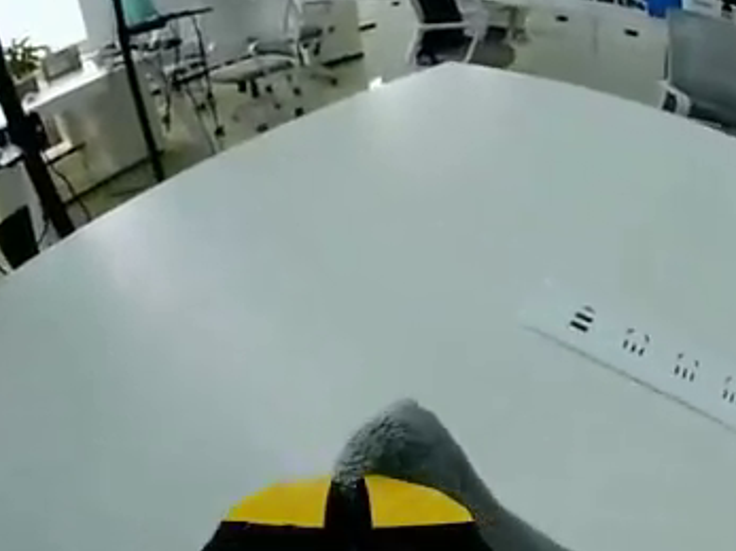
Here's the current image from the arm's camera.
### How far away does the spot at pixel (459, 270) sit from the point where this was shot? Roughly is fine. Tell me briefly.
About 13 in from the camera.

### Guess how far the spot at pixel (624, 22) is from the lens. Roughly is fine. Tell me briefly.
The spot at pixel (624, 22) sits about 69 in away.

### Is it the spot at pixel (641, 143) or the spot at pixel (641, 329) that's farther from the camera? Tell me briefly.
Probably the spot at pixel (641, 143).

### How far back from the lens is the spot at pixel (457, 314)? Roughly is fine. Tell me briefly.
I'd say 12 in.

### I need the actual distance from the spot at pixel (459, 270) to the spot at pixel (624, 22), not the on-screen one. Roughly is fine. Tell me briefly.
Roughly 90 in.

